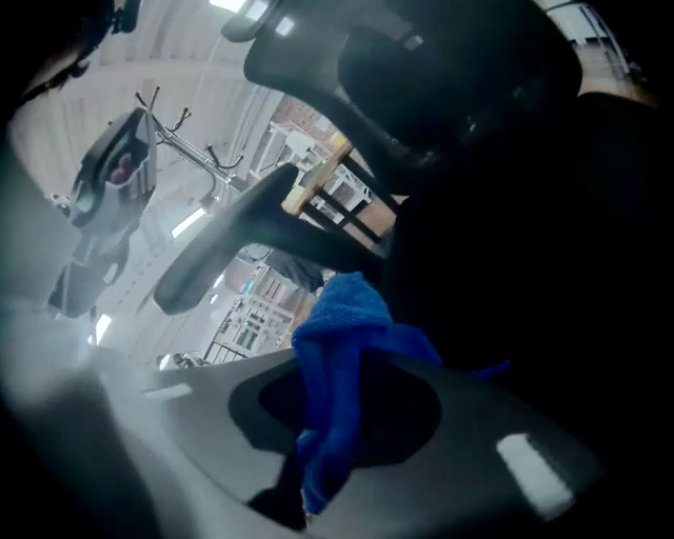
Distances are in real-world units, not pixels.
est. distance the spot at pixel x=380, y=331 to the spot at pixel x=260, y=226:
18 cm
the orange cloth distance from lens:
no orange cloth in view
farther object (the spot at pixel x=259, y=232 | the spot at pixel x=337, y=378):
the spot at pixel x=259, y=232
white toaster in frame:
false
